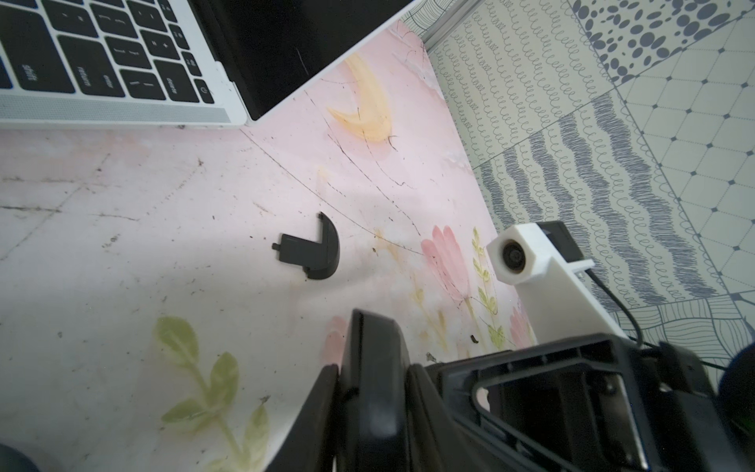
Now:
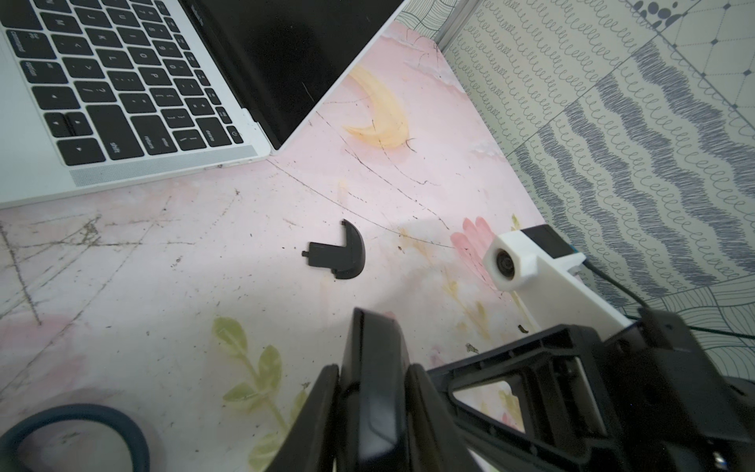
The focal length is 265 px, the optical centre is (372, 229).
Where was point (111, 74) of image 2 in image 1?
out of view
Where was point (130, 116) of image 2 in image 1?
[57, 34]
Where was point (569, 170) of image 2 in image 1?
[524, 193]
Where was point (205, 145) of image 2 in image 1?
[165, 97]
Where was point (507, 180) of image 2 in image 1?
[472, 193]
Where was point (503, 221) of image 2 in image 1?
[466, 232]
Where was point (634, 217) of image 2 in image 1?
hidden
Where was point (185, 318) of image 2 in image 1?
[118, 315]
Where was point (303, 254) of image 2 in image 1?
[274, 246]
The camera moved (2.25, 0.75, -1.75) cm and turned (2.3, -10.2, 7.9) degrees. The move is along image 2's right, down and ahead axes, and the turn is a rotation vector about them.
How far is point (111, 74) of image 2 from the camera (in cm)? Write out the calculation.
In image 1: out of view, so can't triangulate
Estimated depth ≈ 18.3 cm
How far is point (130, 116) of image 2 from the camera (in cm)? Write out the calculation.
In image 1: (57, 34)
Lens distortion: small, but non-square pixels can throw off triangulation
Estimated depth ≈ 17.8 cm
